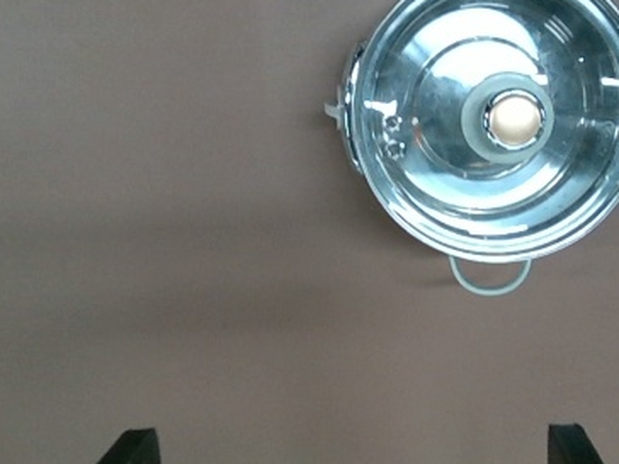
What's the distance to point (340, 67) from the camera position? In centimeters, please. Tell me briefly. Estimated at 63.2 centimetres.
Guess how far point (255, 22) is from the lens. In centimeters, please. Answer in a sentence. I'd say 63.2 centimetres.
Need the closer of point (274, 272) and point (553, 28) to the camera. Answer in a sentence. The nearer one is point (553, 28).
Guess how far point (75, 14) is from the lens. In centimeters, please. Answer in a sentence. The camera is 64.9 centimetres from point (75, 14).
depth from camera for point (388, 347)
In centimeters, please. Tell me briefly. Roughly 69.1 centimetres from the viewpoint.
How far into the scene is point (509, 318), counting from the camera? In centimeters, please. Answer in a sentence. Its depth is about 67.0 centimetres.
how far away is point (274, 272) from point (388, 347)
In centimeters, please. Tell me briefly. Estimated: 14.2 centimetres.
